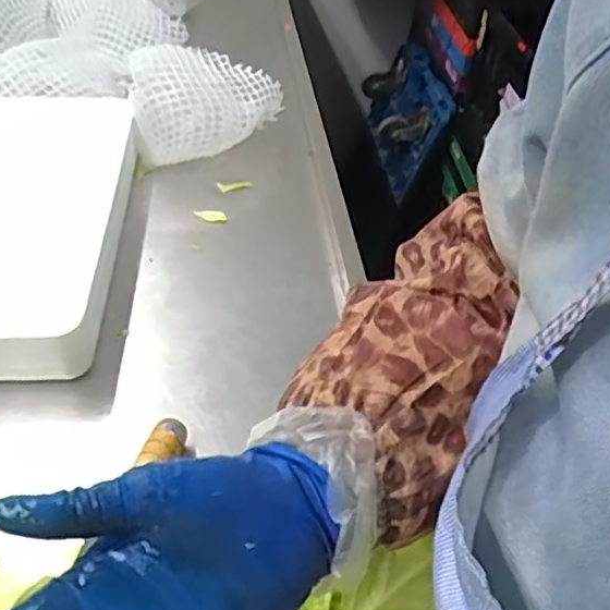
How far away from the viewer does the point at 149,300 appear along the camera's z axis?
2.031 feet

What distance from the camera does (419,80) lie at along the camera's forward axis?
5.269 feet

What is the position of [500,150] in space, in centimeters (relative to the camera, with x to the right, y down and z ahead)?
(9.9, -7.8, 35.2)

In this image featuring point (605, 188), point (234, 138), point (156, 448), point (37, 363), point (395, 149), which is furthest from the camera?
point (395, 149)

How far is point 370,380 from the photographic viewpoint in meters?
0.317

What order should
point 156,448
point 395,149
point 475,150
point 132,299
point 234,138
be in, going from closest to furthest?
point 156,448
point 132,299
point 234,138
point 475,150
point 395,149

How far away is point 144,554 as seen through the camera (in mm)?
263

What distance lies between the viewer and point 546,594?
0.233 m

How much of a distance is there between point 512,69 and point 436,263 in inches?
40.34

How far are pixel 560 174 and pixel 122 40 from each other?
30.06 inches

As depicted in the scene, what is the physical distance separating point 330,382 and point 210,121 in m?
0.488

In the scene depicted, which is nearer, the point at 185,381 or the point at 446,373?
the point at 446,373

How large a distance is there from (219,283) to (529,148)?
0.400 metres

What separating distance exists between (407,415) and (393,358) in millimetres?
27

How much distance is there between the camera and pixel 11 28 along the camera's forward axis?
824 millimetres

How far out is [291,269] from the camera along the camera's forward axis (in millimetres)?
652

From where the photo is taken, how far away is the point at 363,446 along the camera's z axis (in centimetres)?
28.3

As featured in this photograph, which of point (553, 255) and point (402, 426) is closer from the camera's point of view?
point (553, 255)

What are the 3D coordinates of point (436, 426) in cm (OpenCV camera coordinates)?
(6.1, 5.7, 32.3)

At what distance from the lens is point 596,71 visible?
0.241m

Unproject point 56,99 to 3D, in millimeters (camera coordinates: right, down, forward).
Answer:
(-277, -228, 763)

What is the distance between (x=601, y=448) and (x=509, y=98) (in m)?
1.184

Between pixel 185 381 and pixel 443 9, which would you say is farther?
pixel 443 9
